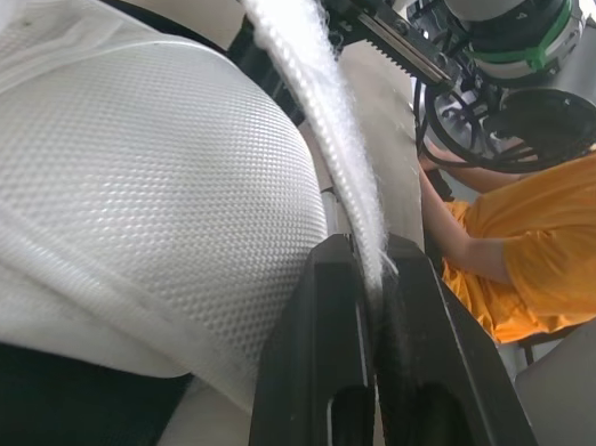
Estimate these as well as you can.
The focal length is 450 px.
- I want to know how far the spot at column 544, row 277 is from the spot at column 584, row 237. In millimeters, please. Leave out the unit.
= 96
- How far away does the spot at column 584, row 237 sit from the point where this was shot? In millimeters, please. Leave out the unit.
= 752
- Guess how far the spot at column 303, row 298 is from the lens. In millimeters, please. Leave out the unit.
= 67
